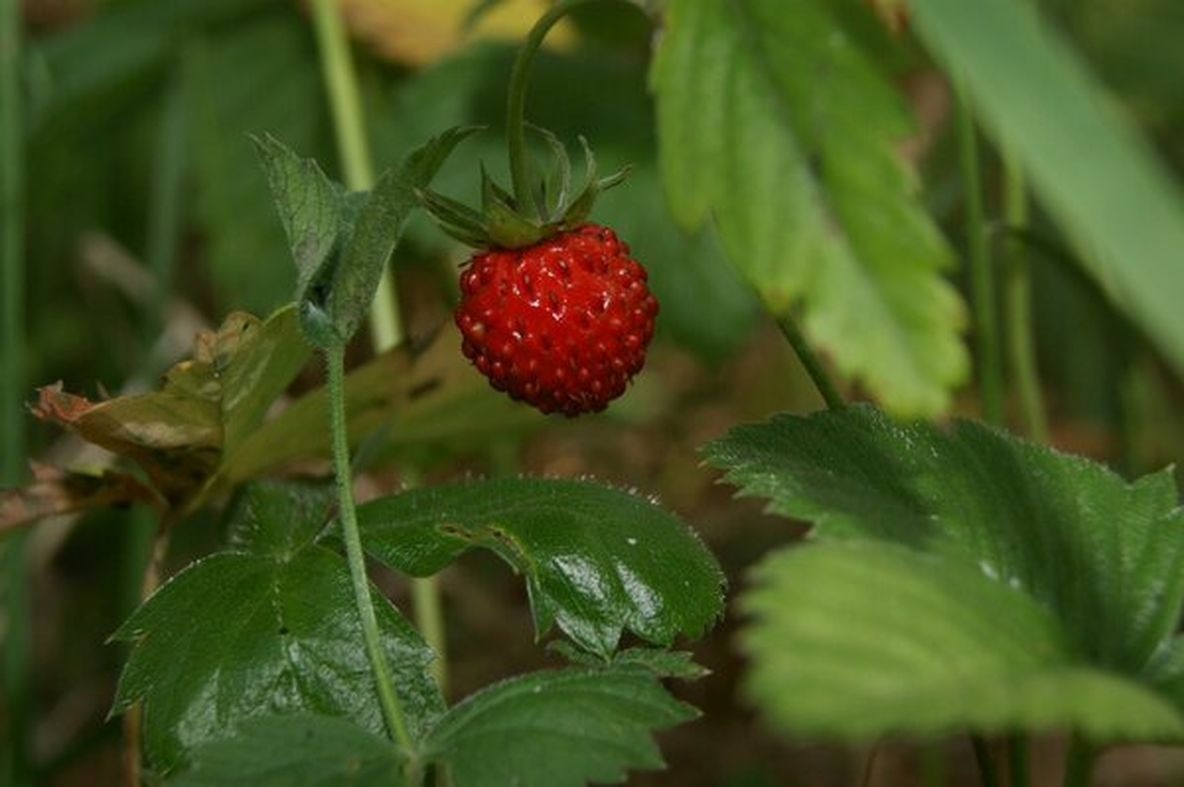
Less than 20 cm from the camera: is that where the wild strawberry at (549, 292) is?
yep
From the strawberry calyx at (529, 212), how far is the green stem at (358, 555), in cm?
2.7
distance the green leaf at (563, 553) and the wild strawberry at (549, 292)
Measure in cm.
1.6
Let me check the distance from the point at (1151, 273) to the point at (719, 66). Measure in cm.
2.8
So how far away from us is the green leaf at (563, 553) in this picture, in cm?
15.9
